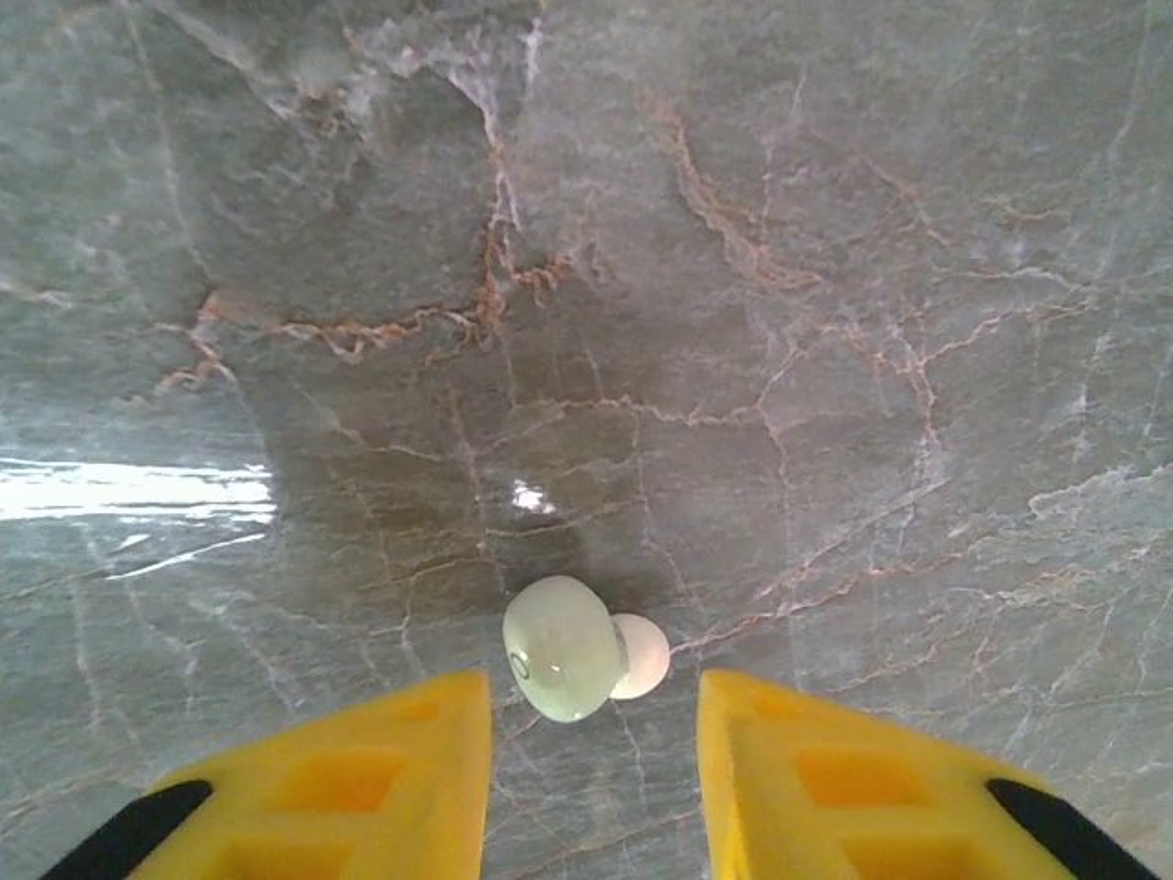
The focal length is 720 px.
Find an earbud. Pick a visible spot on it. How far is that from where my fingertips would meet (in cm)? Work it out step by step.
Where the fingertips would meet: at (596, 703), depth ≈ 9.3 cm
Earbud: at (565, 646), depth ≈ 9.8 cm
Forward = object depth − fingertip depth = 9.8 − 9.3 = 0.5 cm
Right of the fingertips ≈ -0.4 cm
Down from the fingertips ≈ -0.6 cm
Straight-line distance = √(forward² + right² + down²) = √(0.5² + (-0.4)² + (-0.6)²) = 0.9 cm
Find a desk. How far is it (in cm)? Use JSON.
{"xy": [880, 275], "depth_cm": 9.4}
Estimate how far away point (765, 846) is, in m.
0.061
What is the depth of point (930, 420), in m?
0.108
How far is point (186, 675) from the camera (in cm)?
9.7
